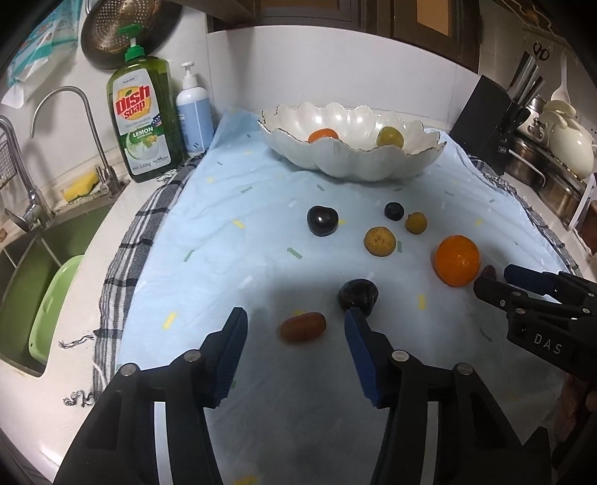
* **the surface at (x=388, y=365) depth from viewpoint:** 7.0 cm.
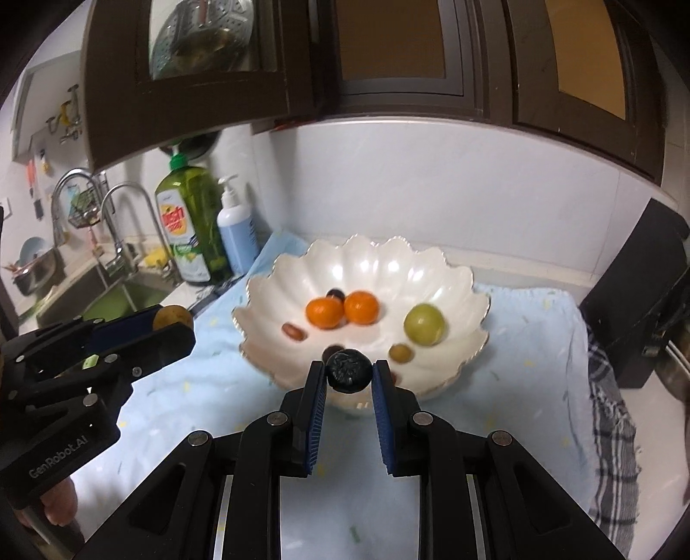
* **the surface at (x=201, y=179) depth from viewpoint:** 36.5 cm.
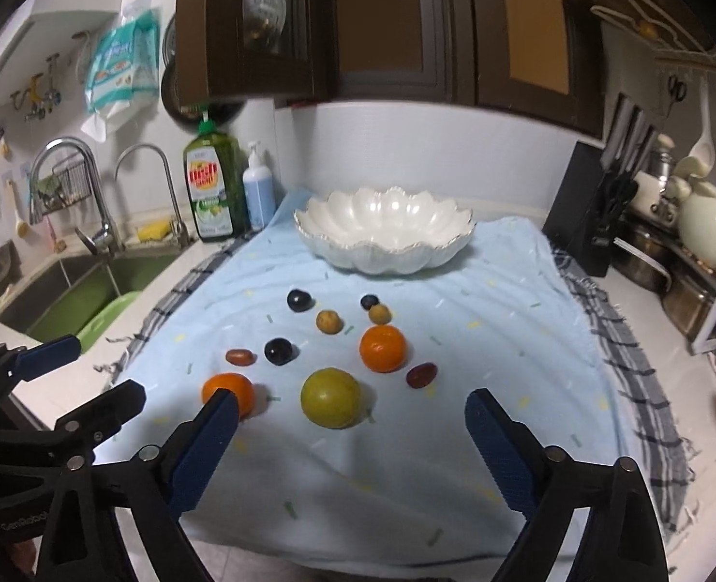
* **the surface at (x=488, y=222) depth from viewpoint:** 58.1 cm.
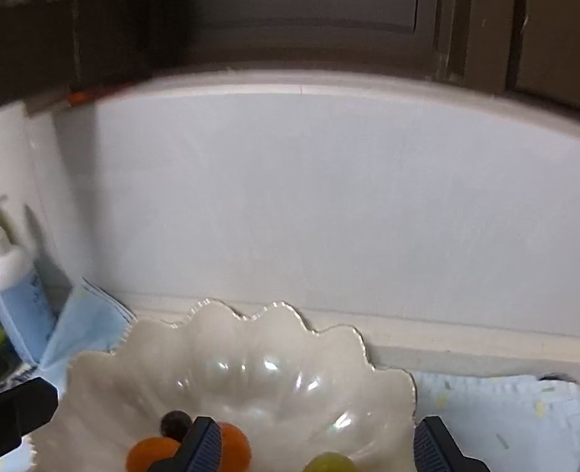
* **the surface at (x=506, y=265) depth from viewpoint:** 28.2 cm.
